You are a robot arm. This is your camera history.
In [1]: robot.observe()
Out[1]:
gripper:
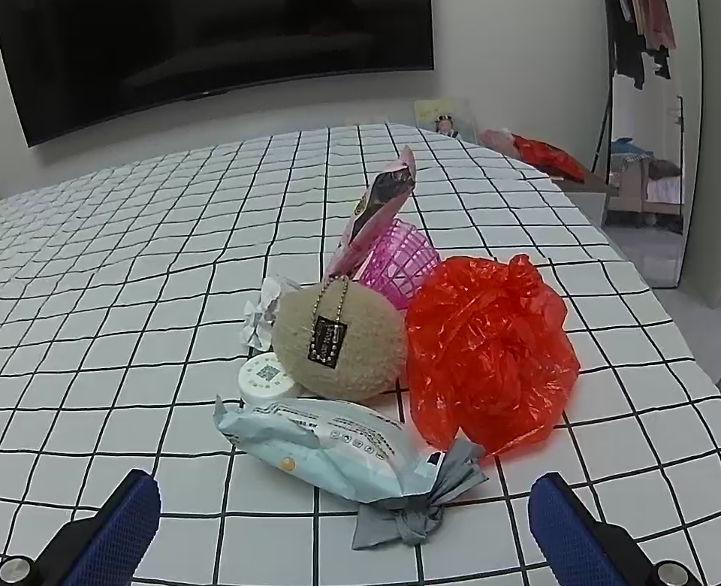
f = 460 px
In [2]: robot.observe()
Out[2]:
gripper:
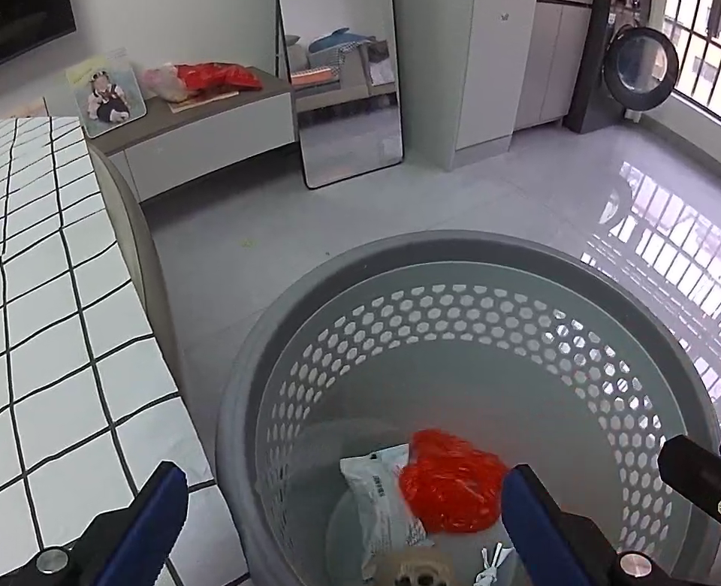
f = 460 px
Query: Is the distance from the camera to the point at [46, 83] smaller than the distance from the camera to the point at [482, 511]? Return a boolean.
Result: false
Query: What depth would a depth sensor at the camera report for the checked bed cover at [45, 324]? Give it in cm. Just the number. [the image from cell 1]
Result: 34.8
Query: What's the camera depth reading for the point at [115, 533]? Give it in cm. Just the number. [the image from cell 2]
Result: 7.4
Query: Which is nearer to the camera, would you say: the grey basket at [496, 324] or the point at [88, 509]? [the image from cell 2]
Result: point at [88, 509]
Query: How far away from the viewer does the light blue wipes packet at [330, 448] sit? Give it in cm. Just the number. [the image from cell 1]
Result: 17.9
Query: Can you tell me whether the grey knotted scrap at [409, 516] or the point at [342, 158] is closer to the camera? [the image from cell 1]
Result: grey knotted scrap at [409, 516]
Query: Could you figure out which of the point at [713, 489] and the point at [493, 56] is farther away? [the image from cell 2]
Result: point at [493, 56]
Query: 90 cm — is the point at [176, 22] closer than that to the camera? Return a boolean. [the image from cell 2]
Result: false
